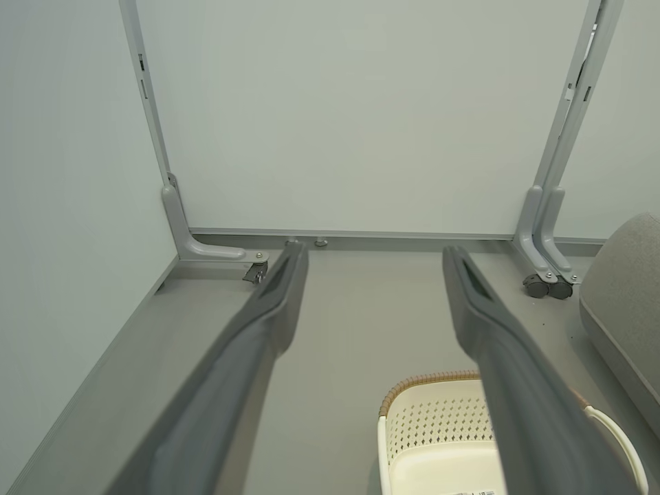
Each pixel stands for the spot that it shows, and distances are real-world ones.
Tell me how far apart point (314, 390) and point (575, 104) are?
879 mm

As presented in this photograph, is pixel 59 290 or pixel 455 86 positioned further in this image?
pixel 455 86

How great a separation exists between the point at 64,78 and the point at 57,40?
1.91 inches

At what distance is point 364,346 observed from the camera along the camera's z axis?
0.712 m

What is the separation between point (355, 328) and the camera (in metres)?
0.751

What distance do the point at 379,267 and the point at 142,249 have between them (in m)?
0.561

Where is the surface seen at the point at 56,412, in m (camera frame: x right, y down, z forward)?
(-0.378, 0.228, 0.489)

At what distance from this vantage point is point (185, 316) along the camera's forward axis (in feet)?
2.594

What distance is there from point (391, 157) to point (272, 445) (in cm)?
65.9

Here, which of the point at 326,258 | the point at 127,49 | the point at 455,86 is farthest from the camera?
the point at 326,258

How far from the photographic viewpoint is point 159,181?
74.2 cm

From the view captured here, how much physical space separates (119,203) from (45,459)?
1.372 feet

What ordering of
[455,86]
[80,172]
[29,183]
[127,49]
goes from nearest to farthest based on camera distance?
[29,183] < [80,172] < [127,49] < [455,86]

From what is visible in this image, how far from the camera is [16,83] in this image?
15.92 inches

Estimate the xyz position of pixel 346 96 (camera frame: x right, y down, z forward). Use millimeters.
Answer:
(37, -345, 755)

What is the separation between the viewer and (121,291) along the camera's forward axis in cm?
63.2

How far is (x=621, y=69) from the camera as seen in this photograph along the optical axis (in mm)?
693

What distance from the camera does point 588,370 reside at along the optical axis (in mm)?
640

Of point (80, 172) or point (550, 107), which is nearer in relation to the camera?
point (80, 172)

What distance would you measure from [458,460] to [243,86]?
2.712ft

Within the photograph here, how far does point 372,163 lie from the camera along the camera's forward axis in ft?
2.757

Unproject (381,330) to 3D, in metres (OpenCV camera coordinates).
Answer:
(0.114, 0.184, 0.746)

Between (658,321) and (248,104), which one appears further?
(248,104)
